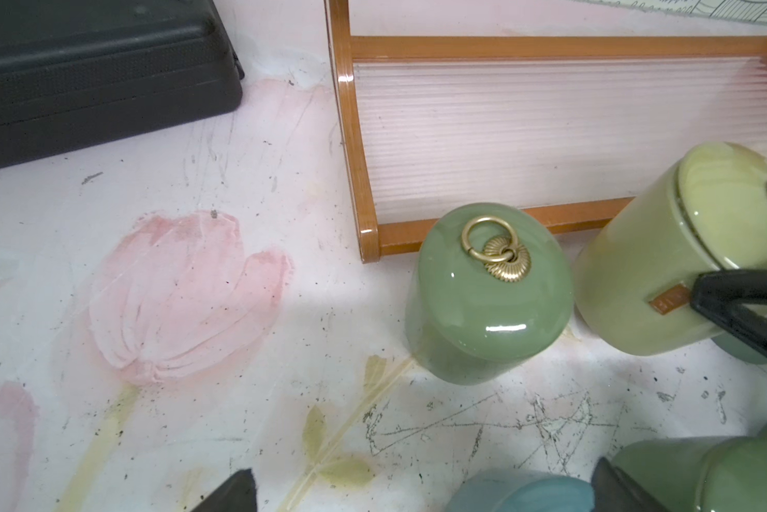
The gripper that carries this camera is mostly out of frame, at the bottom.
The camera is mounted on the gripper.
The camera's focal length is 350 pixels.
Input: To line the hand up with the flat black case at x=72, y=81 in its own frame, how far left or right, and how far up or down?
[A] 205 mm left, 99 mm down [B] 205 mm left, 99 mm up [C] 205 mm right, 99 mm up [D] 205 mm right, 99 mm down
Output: B
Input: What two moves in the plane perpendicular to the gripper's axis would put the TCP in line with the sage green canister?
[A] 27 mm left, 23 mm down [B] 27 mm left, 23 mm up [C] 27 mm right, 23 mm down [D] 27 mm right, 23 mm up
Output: D
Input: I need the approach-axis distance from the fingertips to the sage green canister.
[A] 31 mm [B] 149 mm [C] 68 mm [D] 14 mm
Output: C
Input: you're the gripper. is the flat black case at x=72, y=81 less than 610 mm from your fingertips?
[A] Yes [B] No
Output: A
